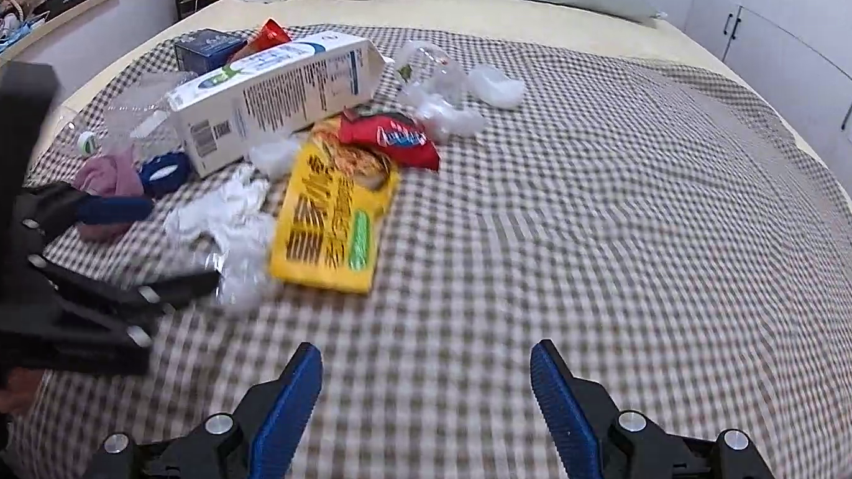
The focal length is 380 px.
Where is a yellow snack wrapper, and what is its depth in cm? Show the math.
Position in the image: (342, 189)
Endpoints: (286, 192), (382, 217)
Size in pixels = √((382 - 286)² + (217 - 192)²) = 99 px
Actual size ≈ 6.5 cm
Distance from the camera = focal length × actual size / size in pixels = 380 × 6.5 / 99 = 24.9 cm
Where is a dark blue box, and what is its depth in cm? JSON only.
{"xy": [207, 48], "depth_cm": 36.9}
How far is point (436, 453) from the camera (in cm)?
16.7
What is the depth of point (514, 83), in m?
0.44
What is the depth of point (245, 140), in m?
0.30
